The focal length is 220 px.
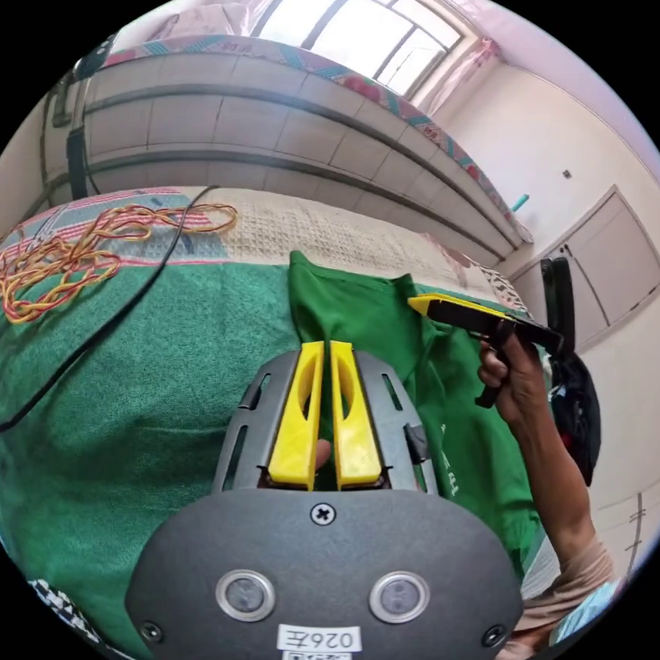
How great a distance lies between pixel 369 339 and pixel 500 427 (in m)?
0.513

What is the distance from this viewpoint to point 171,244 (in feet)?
1.075

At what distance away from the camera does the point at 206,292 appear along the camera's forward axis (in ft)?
0.984

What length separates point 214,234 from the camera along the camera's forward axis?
15.54 inches

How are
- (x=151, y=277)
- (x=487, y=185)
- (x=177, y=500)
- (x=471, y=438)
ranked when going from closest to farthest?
(x=177, y=500), (x=151, y=277), (x=471, y=438), (x=487, y=185)

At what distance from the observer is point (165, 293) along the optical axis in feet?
0.889

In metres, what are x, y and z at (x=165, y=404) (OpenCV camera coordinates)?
(-0.197, 0.084, 0.204)

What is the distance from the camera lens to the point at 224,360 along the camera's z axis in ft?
0.850

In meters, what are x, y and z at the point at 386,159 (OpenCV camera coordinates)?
(0.382, -1.182, 1.202)

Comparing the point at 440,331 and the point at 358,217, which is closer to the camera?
the point at 440,331

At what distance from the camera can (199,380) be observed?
23.4 cm

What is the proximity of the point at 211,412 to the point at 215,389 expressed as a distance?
2.9cm

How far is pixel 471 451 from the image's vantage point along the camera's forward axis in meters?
0.389

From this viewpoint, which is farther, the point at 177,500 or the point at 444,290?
the point at 444,290

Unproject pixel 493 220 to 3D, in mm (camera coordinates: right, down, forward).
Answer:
(1981, -1394, 2022)

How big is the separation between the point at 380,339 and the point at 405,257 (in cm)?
44.6

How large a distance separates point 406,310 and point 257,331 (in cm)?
32.4

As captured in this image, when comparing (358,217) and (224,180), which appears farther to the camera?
(224,180)

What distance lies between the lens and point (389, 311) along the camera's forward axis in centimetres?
44.3

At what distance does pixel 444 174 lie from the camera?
136.8 cm

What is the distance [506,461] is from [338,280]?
0.676 m

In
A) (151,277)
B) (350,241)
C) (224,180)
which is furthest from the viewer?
(224,180)

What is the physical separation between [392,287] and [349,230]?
0.264m
